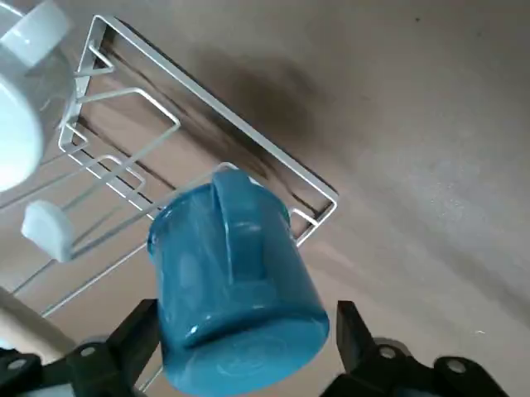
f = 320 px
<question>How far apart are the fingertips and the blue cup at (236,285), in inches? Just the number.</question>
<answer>1.9</answer>
